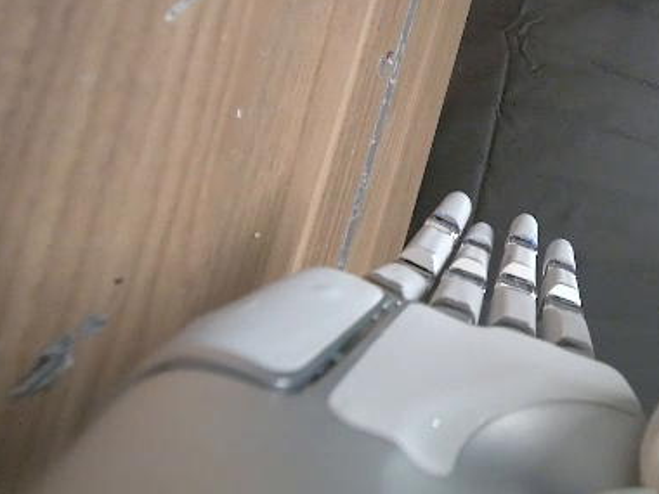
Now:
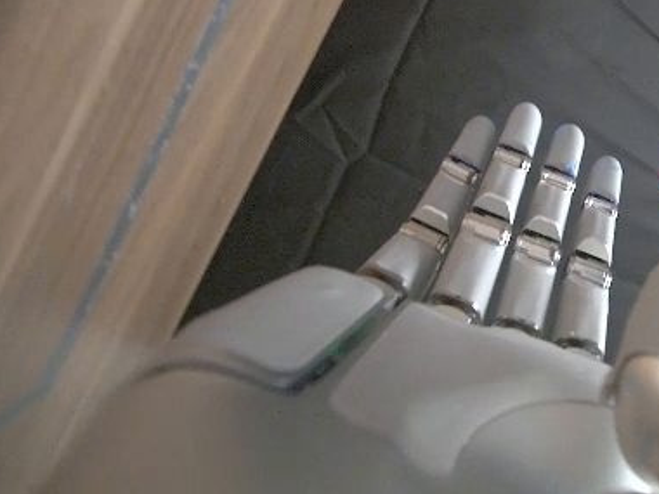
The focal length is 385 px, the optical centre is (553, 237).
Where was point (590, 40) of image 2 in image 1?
[637, 126]
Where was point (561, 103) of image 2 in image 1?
[627, 189]
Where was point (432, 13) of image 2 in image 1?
[496, 155]
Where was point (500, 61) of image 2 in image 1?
[563, 173]
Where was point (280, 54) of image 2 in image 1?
[389, 233]
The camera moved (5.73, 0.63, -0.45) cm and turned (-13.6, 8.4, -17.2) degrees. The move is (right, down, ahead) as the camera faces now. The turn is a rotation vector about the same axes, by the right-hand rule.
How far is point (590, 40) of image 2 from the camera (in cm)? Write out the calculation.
Match in image 1: (637, 126)
Lens distortion: small, but non-square pixels can throw off triangulation
Depth ≈ 61.1 cm
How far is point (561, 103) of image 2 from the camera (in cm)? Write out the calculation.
Match in image 1: (627, 189)
Lens distortion: small, but non-square pixels can throw off triangulation
Depth ≈ 62.8 cm
